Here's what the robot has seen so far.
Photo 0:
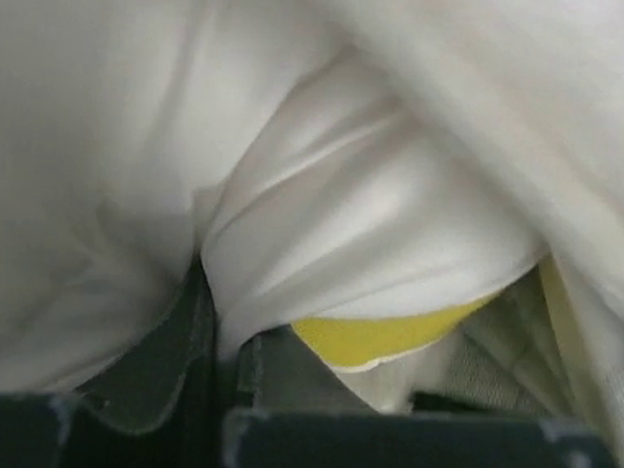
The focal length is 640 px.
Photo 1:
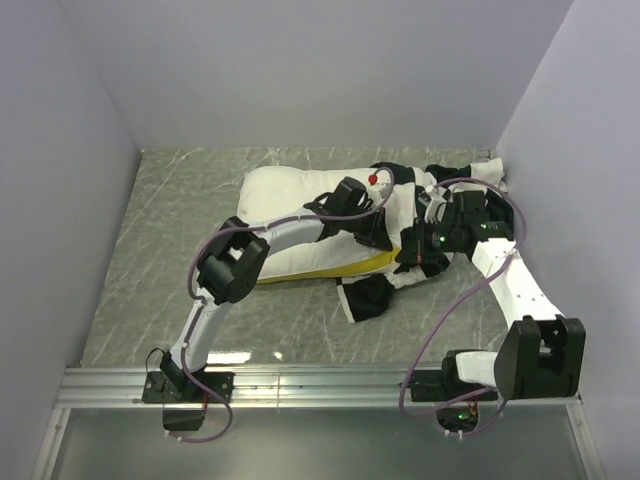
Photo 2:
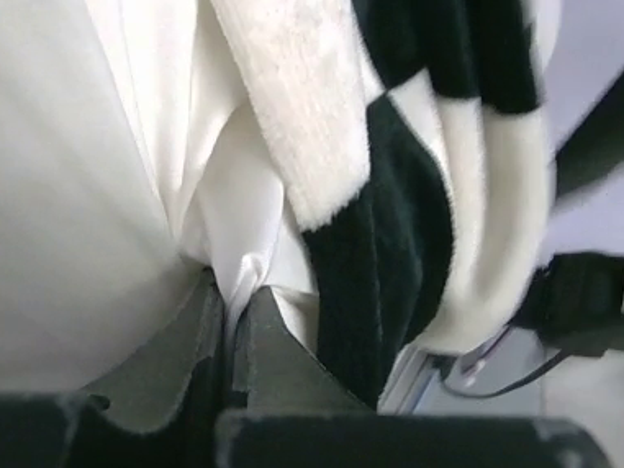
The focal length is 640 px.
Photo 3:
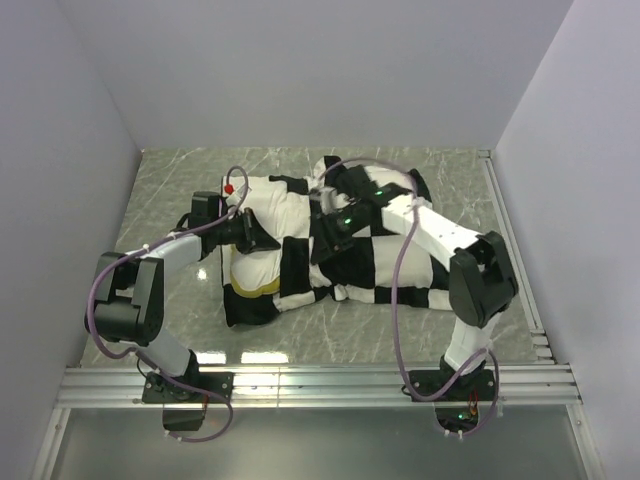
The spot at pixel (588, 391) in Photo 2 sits 1085 mm from the camera.
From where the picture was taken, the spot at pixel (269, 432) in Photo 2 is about 33 mm away.
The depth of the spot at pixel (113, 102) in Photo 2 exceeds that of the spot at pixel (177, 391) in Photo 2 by 38 mm.
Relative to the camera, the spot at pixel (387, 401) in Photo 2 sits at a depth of 497 mm.
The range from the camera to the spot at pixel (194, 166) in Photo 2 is 131 mm.
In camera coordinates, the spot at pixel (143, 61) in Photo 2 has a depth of 119 mm.
